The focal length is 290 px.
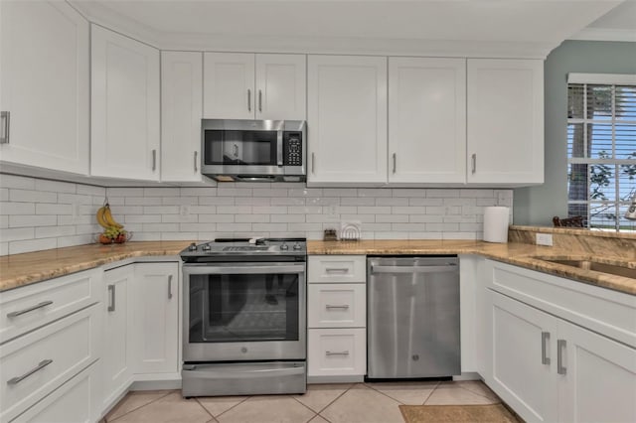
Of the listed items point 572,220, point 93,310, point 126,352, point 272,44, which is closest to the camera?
point 93,310

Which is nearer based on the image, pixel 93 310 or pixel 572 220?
pixel 93 310

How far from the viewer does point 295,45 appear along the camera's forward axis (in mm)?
2152

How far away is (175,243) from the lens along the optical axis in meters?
2.32

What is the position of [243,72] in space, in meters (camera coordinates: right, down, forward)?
(-0.55, -1.03, 2.17)

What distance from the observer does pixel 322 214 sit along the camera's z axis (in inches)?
101

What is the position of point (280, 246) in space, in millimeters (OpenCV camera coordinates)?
(-263, 249, 2062)

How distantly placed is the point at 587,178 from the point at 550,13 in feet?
5.35

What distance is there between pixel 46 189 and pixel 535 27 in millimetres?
3485

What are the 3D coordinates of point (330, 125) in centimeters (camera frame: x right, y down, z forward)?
(9, -65, 221)

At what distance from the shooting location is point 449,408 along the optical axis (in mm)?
1759

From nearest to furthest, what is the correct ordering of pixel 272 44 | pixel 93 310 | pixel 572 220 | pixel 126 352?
pixel 93 310 < pixel 126 352 < pixel 272 44 < pixel 572 220

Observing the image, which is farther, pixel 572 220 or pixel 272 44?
pixel 572 220

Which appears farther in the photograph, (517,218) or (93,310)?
(517,218)

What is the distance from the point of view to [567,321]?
1.25m

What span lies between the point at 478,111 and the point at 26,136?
282cm

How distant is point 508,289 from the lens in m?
1.66

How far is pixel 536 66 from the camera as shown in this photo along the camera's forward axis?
90.0 inches

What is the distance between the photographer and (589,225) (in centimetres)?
270

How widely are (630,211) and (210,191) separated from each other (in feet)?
8.73

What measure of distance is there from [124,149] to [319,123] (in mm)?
1373

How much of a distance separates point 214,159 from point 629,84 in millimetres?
3771

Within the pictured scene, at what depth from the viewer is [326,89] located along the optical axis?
7.25 feet
